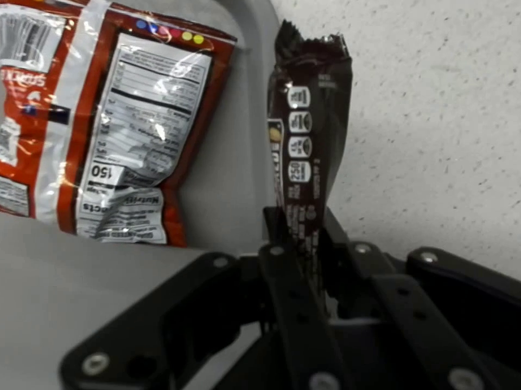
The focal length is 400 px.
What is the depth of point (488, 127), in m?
0.246
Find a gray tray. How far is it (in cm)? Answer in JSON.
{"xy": [13, 286], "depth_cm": 28.7}
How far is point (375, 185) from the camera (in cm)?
25.9
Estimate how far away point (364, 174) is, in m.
0.257
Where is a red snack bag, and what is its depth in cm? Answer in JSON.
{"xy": [112, 69], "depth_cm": 21.1}
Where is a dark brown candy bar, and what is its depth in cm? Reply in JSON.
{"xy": [310, 85], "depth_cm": 12.3}
